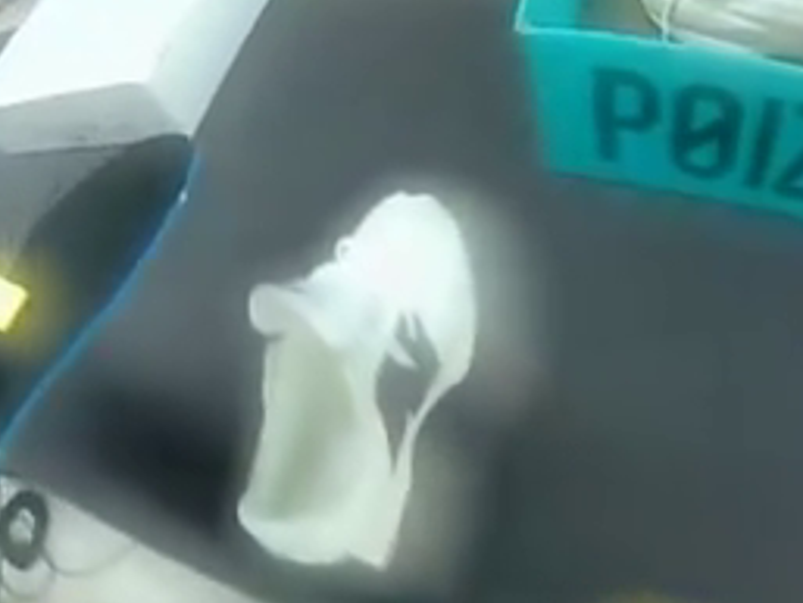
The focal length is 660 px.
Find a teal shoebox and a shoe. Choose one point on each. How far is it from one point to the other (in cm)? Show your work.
Teal shoebox: at (704, 120), depth ≈ 38.9 cm
Shoe: at (370, 335), depth ≈ 41.2 cm
Difference in the image plane ≈ 28.0 cm
Depth difference = 41.2 − 38.9 = 2.3 cm
Total distance = √(difference in the image plane² + depth difference²) = √(28.0² + 2.3²) = 28.1 cm
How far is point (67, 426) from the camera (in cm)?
60.5
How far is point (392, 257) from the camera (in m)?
0.455
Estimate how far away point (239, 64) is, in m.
0.695
